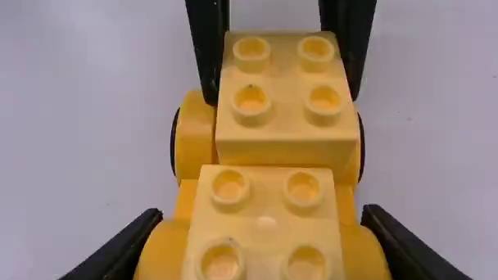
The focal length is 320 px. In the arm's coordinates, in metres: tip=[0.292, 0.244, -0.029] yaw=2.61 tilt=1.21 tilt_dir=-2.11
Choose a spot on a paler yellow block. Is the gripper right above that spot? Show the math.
Paler yellow block: pixel (287, 112)
Going straight down, the gripper lands at: (265, 225)
Gap right in the picture ≈ 0.005 m
Gap up in the picture ≈ 0.012 m
Picture right, in the arm's axes = (cos(yaw), sin(yaw)) = (cos(2.61), sin(2.61)) = (-0.862, 0.507)
Picture up, in the arm's axes = (-sin(yaw), cos(yaw)) = (-0.507, -0.862)
Move = gap right × picture right + gap up × picture up = 0.005 × (-0.862, 0.507) + 0.012 × (-0.507, -0.862) = (-0.010, -0.008) m
Goal = tip + move = (0.292, 0.244) + (-0.010, -0.008) = (0.282, 0.236) m
Length of the move = √((-0.010)² + (-0.008)²) = 0.013 m
Lined up (within 0.02 m)? 0.013 < 0.02, so yes
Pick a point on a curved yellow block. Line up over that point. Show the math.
Curved yellow block: pixel (195, 124)
Going straight down, the gripper lands at: (265, 225)
Gap right in the picture ≈ -0.021 m
Gap up in the picture ≈ 0.020 m
Picture right, in the arm's axes = (cos(yaw), sin(yaw)) = (cos(2.61), sin(2.61)) = (-0.862, 0.507)
Picture up, in the arm's axes = (-sin(yaw), cos(yaw)) = (-0.507, -0.862)
Move = gap right × picture right + gap up × picture up = -0.021 × (-0.862, 0.507) + 0.020 × (-0.507, -0.862) = (0.008, -0.028) m
Goal = tip + move = (0.292, 0.244) + (0.008, -0.028) = (0.300, 0.216) m
Length of the move = √(0.008² + (-0.028)²) = 0.029 m
Lined up already (within 0.02 m)? 0.029 ≥ 0.02, so no
